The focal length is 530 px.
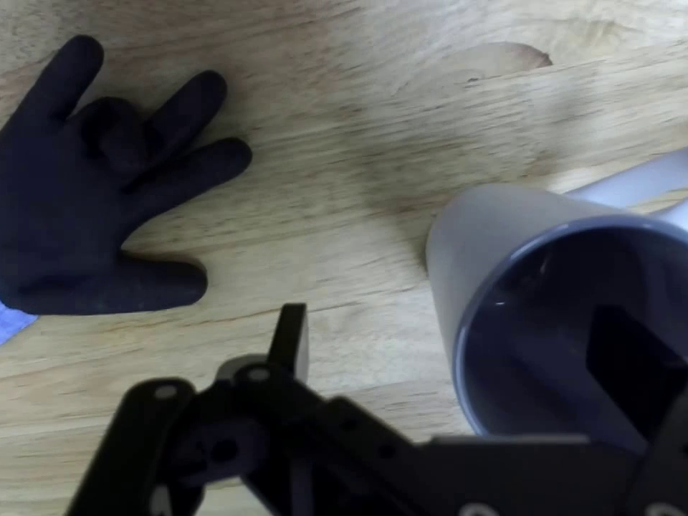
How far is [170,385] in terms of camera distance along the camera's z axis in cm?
11.0

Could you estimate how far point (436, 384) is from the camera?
295 millimetres

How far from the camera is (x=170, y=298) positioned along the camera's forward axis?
10.69 inches

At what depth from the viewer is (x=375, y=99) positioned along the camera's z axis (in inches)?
10.03

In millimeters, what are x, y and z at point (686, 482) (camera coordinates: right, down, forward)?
(50, 33, 76)

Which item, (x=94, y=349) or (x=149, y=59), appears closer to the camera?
(x=149, y=59)

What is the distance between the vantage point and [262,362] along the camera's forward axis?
121mm

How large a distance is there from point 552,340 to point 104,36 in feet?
0.824

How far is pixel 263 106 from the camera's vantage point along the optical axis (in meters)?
0.257

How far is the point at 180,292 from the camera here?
271 mm

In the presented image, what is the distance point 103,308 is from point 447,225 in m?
0.178

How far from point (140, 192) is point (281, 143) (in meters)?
0.072

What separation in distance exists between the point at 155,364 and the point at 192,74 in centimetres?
15.8

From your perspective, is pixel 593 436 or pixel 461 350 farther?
pixel 593 436

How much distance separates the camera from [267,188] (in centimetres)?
26.8

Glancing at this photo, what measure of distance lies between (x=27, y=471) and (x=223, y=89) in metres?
0.258

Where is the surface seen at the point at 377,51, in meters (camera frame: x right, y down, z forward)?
(0.016, -0.098, 0.249)

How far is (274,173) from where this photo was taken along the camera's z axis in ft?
0.873

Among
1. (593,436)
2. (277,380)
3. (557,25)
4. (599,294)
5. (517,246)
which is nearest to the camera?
(277,380)

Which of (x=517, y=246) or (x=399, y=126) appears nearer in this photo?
(x=517, y=246)

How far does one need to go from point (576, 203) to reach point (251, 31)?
0.169 meters

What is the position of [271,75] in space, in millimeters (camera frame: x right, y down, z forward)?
(-35, -88, 254)

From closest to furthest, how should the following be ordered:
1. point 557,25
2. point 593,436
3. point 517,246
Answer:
point 517,246 → point 593,436 → point 557,25
